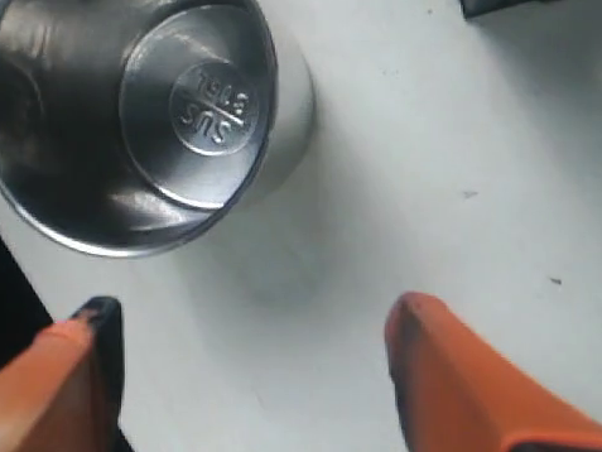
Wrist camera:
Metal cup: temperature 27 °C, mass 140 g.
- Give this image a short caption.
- Metal cup near orange gripper fingers
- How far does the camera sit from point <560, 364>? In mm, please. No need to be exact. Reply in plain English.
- Its depth is about 210 millimetres.
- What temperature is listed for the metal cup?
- 27 °C
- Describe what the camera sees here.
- A shiny metal cup lies tipped over on a pale surface, with its open end facing the camera and lettering stamped into its base. Two orange and dark gripper fingers reach in from the bottom corners. Part of a dark object shows at the top right, and a few small dark specks are scattered on the surface.
